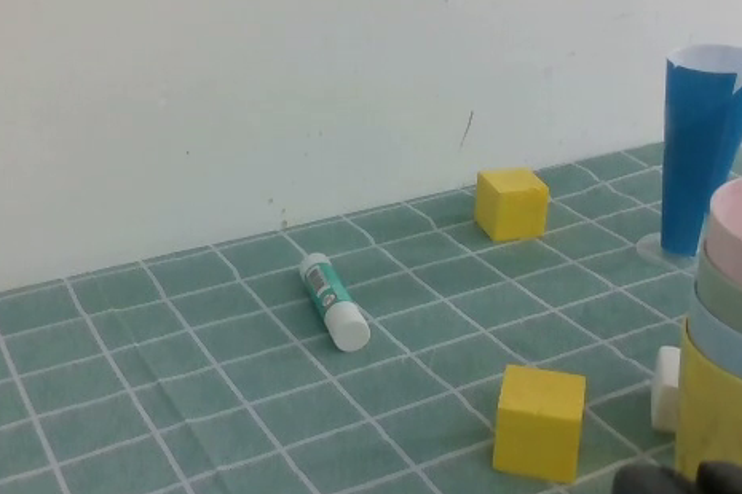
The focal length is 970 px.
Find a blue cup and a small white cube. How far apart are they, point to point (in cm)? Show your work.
Blue cup: at (714, 80), depth ≈ 56.8 cm
Small white cube: at (667, 362), depth ≈ 47.5 cm
Gap across the image ≈ 16.8 cm
Depth gap = 56.8 − 47.5 = 9.3 cm
Straight-line distance = √(gap across the image² + depth gap²) = √(16.8² + 9.3²) = 19.2 cm
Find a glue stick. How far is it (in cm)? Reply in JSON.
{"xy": [340, 314], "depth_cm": 54.0}
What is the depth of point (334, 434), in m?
0.479
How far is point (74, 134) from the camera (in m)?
0.588
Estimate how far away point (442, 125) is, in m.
0.714
